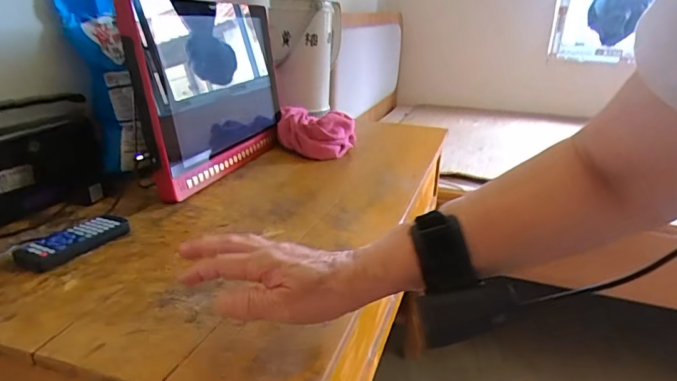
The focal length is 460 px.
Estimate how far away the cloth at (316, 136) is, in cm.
92.7
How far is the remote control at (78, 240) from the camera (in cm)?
51.3
